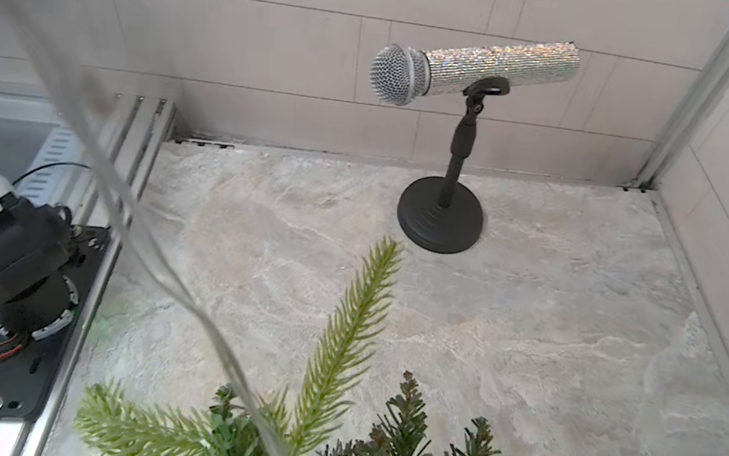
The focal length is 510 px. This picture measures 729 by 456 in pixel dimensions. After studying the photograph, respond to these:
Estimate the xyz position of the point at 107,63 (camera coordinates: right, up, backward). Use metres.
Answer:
(-0.351, 0.214, -0.738)

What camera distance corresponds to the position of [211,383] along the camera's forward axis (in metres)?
0.530

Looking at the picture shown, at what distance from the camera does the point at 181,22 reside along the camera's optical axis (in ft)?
2.230

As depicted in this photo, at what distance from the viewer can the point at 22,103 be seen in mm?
745

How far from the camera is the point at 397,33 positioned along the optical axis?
657 millimetres

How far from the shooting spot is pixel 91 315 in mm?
561

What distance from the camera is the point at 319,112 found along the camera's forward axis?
30.04 inches

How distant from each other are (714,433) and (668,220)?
29.5cm

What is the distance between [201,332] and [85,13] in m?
0.423

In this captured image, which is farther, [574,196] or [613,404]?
[574,196]

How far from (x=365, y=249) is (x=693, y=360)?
1.394ft

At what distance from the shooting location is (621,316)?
0.612 m

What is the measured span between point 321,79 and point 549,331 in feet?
1.449

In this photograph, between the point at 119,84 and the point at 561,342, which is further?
the point at 119,84

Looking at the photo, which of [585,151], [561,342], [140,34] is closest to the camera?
[561,342]

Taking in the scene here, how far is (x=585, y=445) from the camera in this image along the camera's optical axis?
51.5cm

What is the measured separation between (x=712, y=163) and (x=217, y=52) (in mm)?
685

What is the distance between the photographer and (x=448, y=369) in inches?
21.81

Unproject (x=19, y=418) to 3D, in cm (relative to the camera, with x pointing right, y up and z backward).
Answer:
(-30.4, -15.7, -49.0)

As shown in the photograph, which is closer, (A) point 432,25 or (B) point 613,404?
(B) point 613,404

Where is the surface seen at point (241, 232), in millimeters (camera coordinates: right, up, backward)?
(-148, -5, -646)

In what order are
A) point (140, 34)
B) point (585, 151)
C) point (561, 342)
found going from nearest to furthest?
point (561, 342) → point (140, 34) → point (585, 151)

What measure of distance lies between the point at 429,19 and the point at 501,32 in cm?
9.6
